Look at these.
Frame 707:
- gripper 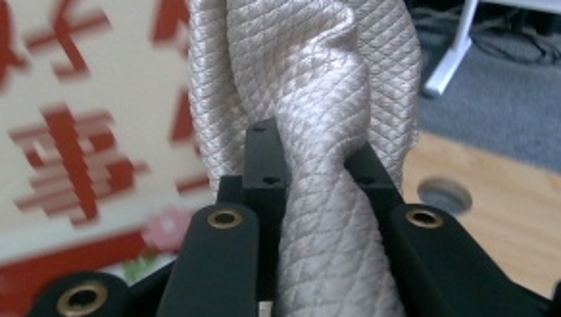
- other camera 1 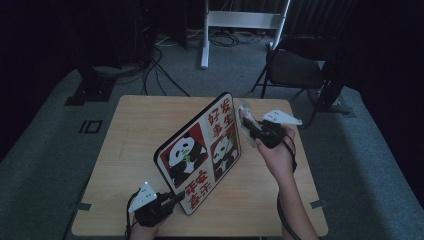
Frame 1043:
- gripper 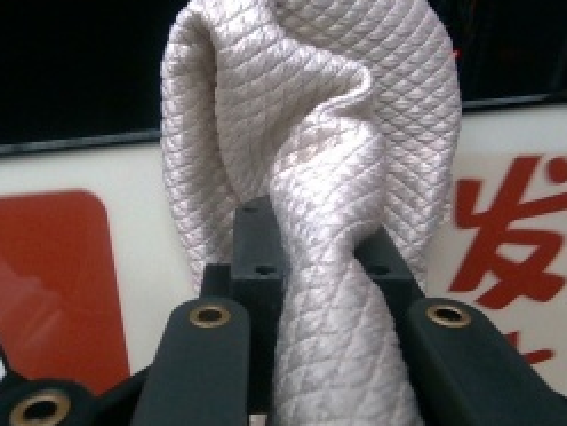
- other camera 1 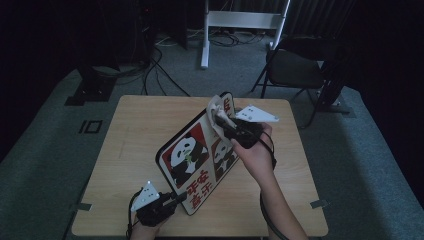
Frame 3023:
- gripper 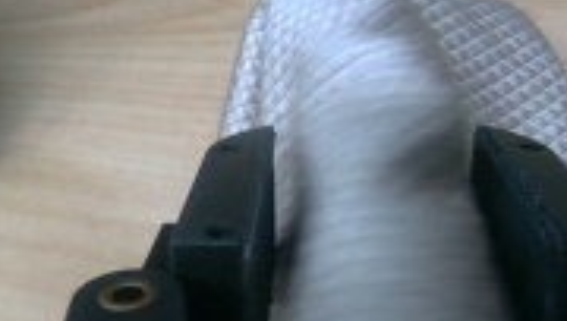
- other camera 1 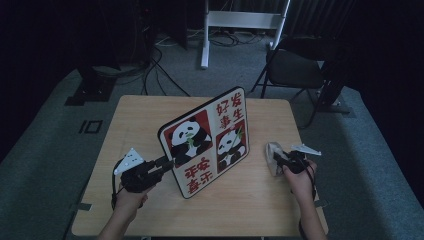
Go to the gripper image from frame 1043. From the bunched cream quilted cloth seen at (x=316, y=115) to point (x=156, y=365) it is 5.4 cm.
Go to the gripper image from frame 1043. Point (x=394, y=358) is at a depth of 6.9 cm.
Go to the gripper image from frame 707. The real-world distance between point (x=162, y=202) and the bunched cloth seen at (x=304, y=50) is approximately 9.5 cm.
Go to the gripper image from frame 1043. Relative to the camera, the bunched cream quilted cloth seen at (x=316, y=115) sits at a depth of 9.3 cm.
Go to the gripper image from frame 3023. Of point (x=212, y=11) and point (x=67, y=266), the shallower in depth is point (x=67, y=266).
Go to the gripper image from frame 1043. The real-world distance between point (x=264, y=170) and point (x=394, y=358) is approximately 4.6 cm.
